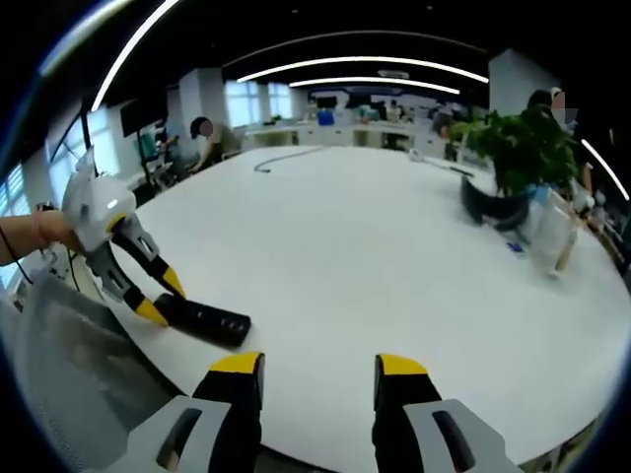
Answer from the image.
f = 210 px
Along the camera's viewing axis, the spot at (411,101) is 310.5 cm out.
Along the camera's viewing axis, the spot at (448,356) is 16.2 cm out.
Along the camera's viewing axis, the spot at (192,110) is 238.8 cm out.
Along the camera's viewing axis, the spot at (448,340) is 17.6 cm out.
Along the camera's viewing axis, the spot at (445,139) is 190.4 cm out.
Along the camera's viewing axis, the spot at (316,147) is 100.9 cm out.
